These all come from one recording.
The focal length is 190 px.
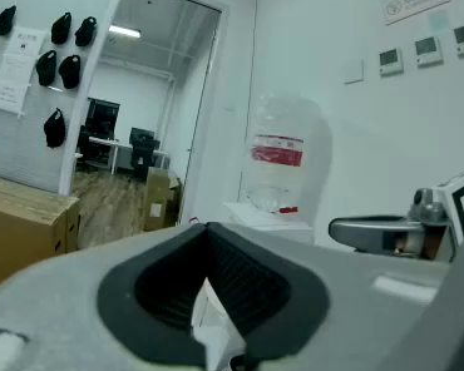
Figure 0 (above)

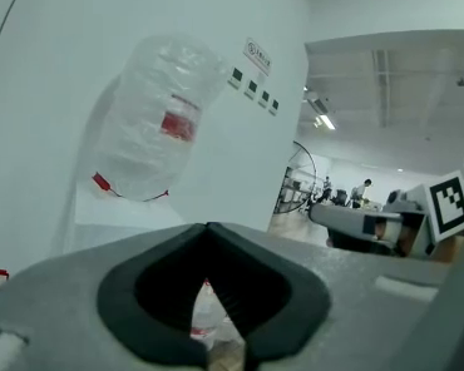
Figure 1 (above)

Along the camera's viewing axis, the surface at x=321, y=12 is 1.2m out.
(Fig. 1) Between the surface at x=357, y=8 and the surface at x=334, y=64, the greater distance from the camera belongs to the surface at x=334, y=64.
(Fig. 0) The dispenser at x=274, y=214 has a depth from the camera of 0.8m.
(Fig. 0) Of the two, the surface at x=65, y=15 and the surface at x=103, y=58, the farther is the surface at x=103, y=58.
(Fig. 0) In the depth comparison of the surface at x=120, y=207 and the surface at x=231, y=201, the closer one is the surface at x=231, y=201.
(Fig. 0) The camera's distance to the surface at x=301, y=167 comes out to 0.7m.
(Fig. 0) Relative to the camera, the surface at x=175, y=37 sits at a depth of 3.0m.
